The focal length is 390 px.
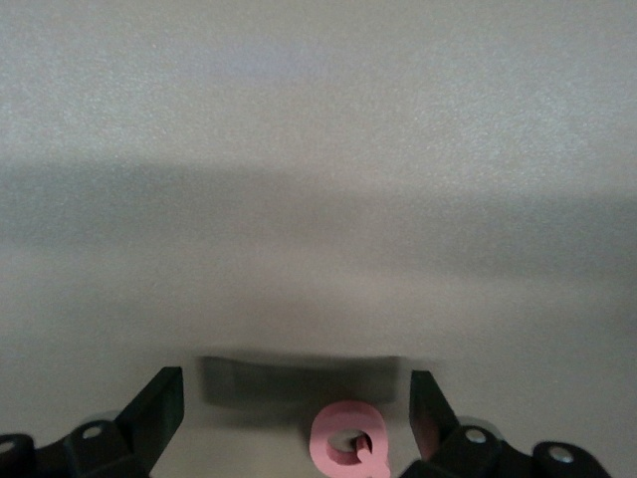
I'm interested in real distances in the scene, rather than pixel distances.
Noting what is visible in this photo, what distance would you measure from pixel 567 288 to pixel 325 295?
0.308 feet

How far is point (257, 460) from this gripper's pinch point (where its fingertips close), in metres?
0.04

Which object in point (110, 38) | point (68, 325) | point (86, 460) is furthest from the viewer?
point (68, 325)

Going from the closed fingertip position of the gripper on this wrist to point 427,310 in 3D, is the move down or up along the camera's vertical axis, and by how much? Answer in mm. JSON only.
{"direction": "up", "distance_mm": 36}

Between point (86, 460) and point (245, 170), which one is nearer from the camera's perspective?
point (86, 460)

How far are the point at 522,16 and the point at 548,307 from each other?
0.11m

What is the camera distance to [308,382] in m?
0.16

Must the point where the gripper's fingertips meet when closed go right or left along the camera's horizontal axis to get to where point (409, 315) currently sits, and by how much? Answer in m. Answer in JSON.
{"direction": "right", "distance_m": 0.045}

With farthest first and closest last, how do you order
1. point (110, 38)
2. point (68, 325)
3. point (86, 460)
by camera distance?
point (68, 325)
point (110, 38)
point (86, 460)

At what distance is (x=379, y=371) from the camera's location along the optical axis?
156 millimetres

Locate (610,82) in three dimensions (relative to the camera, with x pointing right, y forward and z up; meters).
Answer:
(0.101, 0.134, 0.056)

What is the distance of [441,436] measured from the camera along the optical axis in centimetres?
11.4

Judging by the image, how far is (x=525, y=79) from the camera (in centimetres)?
13.4

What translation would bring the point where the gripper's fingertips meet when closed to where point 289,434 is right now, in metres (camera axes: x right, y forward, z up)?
(-0.003, -0.002, -0.019)

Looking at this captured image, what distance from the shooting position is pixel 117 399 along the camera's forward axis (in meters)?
0.16

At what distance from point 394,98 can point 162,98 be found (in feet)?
0.27

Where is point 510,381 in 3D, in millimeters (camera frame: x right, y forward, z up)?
(77, 156, -57)

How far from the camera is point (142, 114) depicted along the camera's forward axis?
137 mm

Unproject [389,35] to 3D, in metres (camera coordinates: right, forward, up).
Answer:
(0.023, 0.132, 0.071)

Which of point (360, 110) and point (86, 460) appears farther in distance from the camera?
point (360, 110)

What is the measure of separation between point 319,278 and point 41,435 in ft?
0.45

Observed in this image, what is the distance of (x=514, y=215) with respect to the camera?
143mm

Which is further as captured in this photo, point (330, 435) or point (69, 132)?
point (330, 435)

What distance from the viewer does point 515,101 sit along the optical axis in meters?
0.14

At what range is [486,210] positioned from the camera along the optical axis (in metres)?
0.14

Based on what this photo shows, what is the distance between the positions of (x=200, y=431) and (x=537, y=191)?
0.17 metres

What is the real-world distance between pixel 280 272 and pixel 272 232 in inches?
0.62
